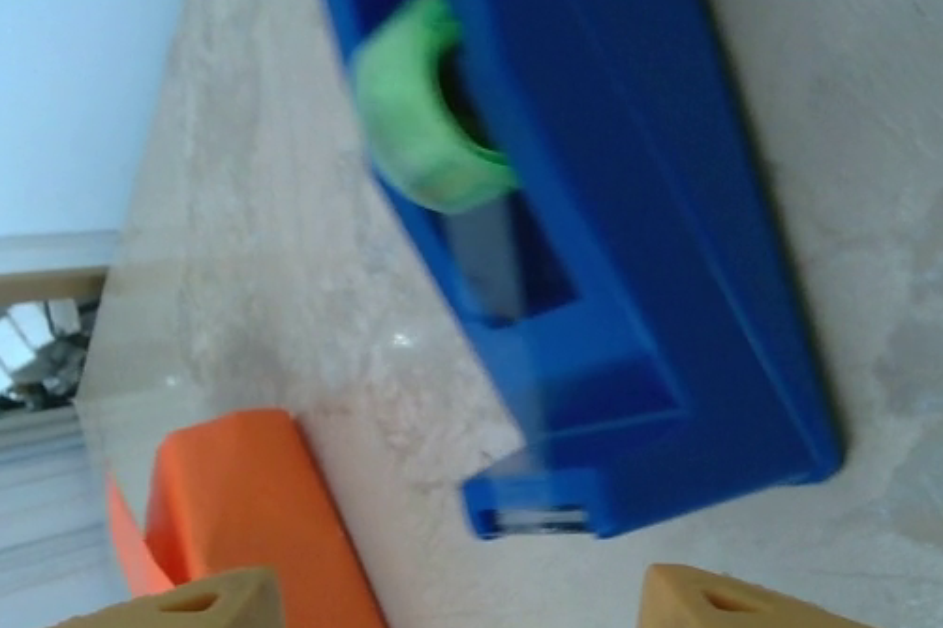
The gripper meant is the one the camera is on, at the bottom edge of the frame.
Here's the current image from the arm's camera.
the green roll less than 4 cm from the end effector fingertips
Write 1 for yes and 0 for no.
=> 0
